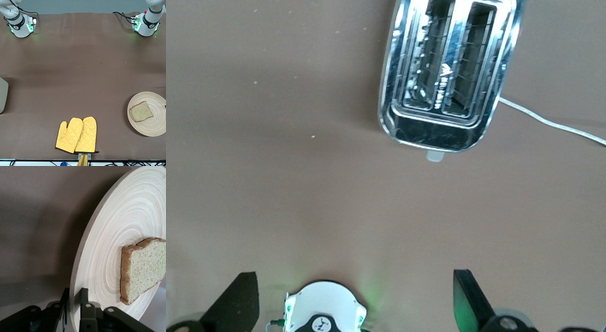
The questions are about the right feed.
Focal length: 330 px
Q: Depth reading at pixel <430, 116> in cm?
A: 43.3 centimetres
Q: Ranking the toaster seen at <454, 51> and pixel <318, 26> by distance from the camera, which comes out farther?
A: pixel <318, 26>
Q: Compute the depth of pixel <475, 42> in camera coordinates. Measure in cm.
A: 43.0 centimetres
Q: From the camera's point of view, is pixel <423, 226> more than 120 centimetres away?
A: nope
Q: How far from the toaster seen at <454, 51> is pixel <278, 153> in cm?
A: 39.0 centimetres
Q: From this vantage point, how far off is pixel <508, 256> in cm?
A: 73.7 centimetres
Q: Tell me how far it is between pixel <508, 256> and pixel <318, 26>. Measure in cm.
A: 60.8 centimetres
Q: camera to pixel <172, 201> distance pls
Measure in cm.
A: 66.9 centimetres
